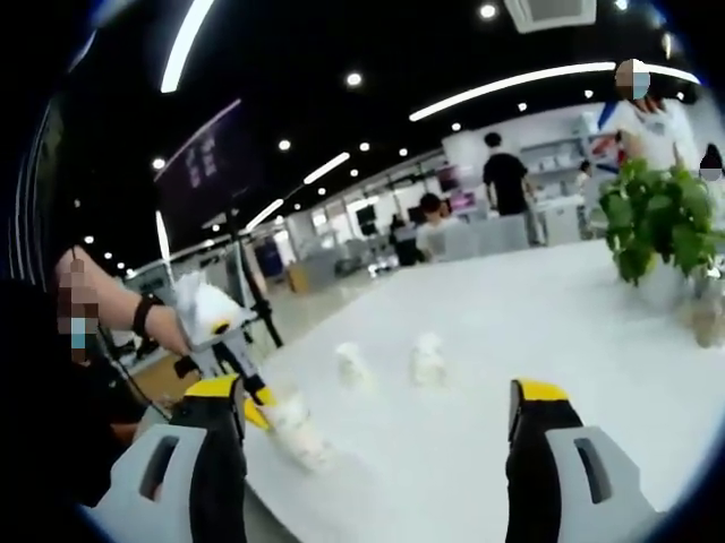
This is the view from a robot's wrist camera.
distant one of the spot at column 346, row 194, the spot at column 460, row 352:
the spot at column 346, row 194
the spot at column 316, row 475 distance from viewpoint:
24.7 cm
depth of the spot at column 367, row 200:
516.8 cm
